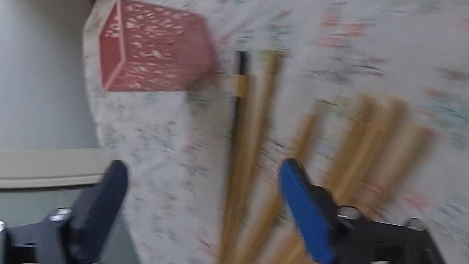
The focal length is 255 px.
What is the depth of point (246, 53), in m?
0.232
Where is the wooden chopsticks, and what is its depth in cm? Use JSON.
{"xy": [361, 137], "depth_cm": 14.2}
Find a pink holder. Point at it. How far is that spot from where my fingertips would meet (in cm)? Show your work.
Where the fingertips would meet: pixel (207, 166), depth ≈ 12.9 cm
Pink holder: pixel (155, 50), depth ≈ 21.1 cm
Ahead = object depth - fingertip depth = 21.1 - 12.9 = 8.2 cm
Right of the fingertips ≈ -4.4 cm
Down from the fingertips ≈ -7.6 cm
Distance = √(ahead² + right² + down²) = √(8.2² + (-4.4)² + (-7.6)²) = 12.0 cm
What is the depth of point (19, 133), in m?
0.517
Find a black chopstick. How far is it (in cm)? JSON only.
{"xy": [239, 104], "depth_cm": 23.2}
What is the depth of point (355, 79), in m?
0.148
